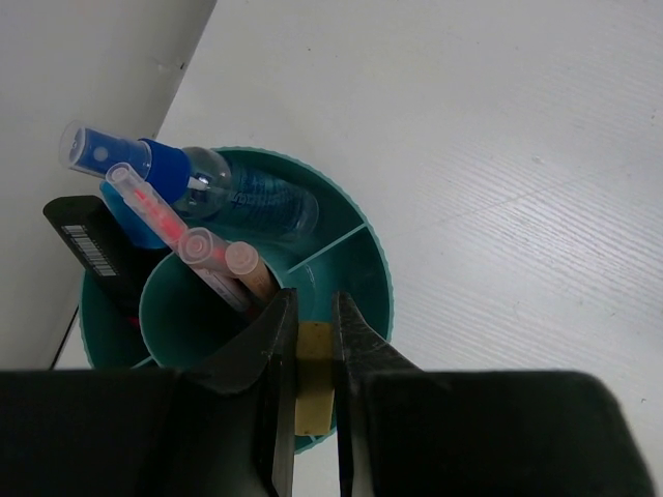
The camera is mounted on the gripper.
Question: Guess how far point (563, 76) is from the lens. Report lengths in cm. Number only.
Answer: 27.0

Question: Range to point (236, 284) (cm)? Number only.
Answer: 17.9

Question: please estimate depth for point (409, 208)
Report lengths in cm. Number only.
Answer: 27.6

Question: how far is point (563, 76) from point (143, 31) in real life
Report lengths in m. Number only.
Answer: 0.288

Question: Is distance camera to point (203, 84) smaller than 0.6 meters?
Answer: yes

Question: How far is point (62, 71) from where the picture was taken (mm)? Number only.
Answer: 234

